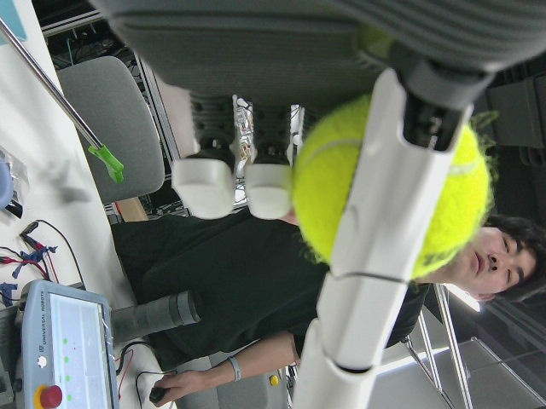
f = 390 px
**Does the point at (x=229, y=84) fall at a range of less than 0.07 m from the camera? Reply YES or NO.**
NO

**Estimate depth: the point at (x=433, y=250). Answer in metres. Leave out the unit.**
0.148

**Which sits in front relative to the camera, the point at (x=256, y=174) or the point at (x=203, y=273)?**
point at (x=256, y=174)

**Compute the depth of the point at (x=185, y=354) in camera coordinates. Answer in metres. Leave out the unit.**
1.172

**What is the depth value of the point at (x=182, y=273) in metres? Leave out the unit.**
1.117

